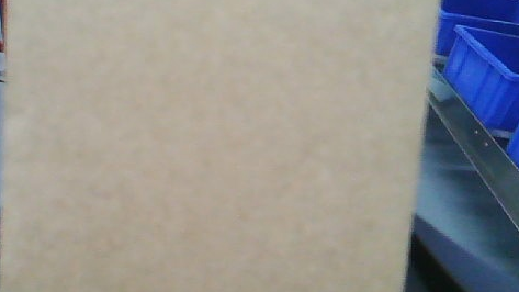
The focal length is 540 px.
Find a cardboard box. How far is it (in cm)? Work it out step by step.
Position in the image: (222, 89)
Endpoints: (4, 95), (426, 106)
Size in the image = sqrt((426 - 4)^2 + (106 - 95)^2) = 422 px
Real size: about 5.2 cm
Depth = focal length * real size / size in the image = 540 * 5.2 / 422 = 6.7 cm
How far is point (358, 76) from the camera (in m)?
0.069
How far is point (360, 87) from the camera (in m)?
0.069
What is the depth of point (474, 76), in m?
1.530
